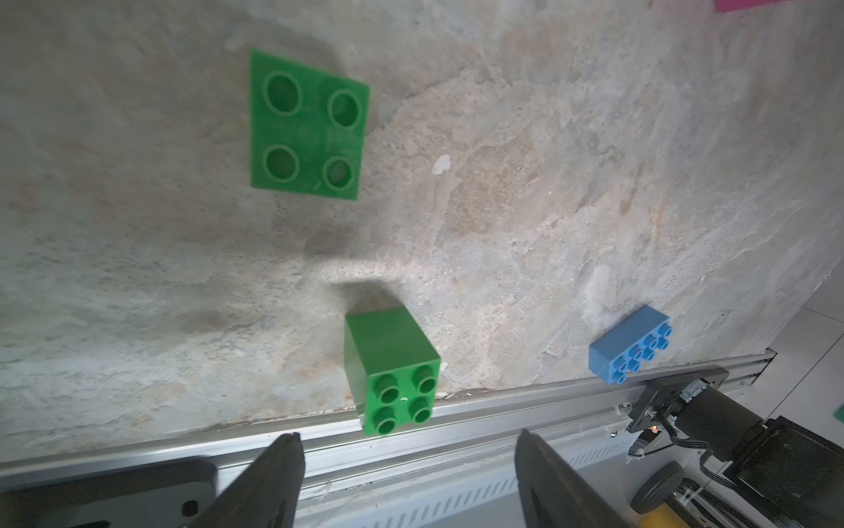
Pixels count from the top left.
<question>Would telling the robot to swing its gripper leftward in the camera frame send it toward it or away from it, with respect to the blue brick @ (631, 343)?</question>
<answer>away from it</answer>
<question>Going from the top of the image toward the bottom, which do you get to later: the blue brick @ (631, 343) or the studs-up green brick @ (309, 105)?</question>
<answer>the blue brick</answer>
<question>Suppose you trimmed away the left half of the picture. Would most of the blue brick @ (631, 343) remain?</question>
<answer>yes</answer>
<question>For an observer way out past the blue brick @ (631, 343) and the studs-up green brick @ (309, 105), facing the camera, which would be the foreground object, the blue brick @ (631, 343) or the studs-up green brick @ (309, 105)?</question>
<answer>the blue brick</answer>
